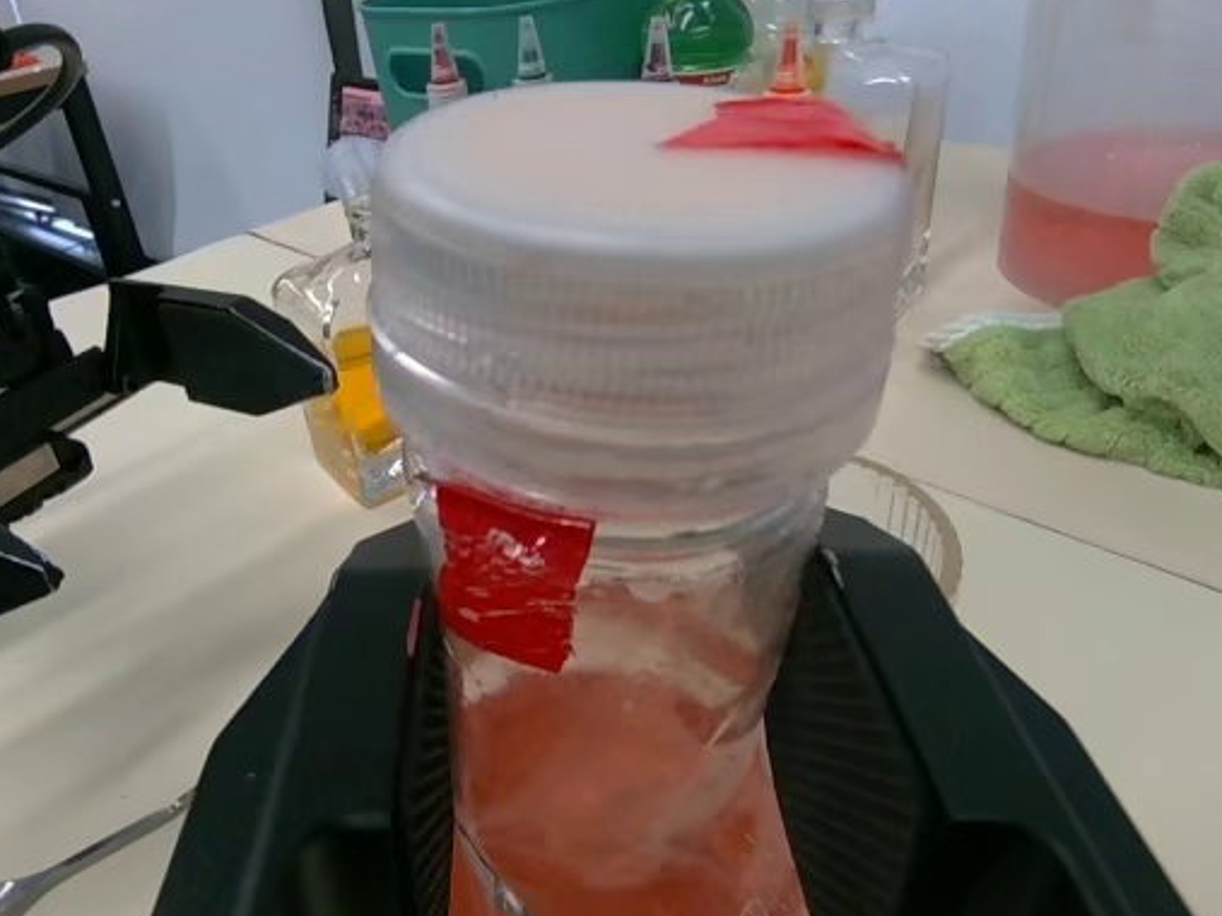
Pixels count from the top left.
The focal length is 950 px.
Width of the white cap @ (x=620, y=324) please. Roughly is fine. 35 millimeters
